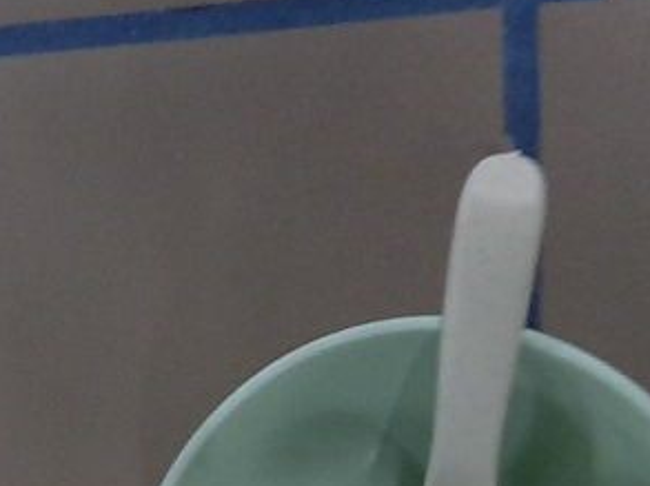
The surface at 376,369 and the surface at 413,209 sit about 65 millimetres from each other.
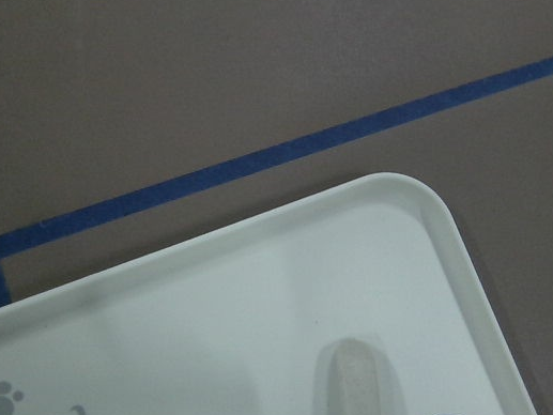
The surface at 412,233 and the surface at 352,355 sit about 66 millimetres from each other.
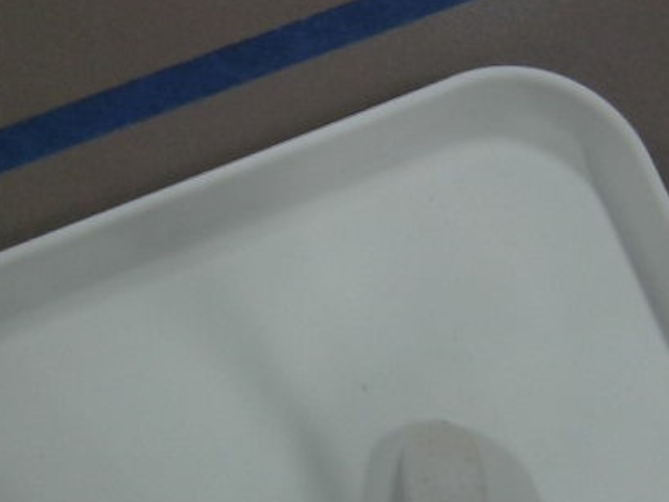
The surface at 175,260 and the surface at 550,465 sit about 95 millimetres from each other.
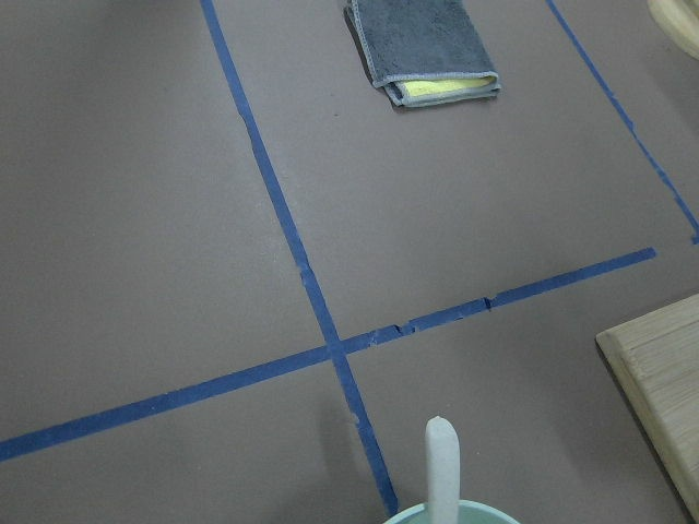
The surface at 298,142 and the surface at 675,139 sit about 421 millimetres from each other.
